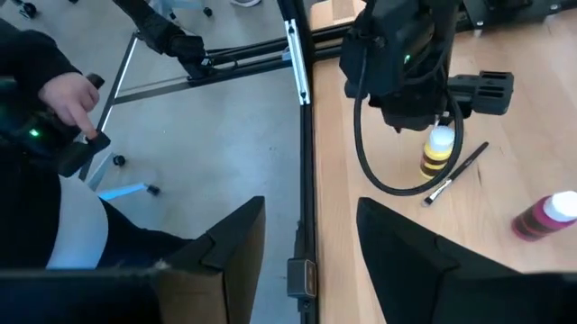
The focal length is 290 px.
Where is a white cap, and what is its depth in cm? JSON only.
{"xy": [560, 207], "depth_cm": 28.4}
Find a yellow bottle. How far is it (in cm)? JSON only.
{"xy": [437, 149], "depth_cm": 36.0}
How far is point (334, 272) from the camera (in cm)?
41.1
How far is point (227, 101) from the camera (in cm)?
182.2
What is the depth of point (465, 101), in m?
0.321
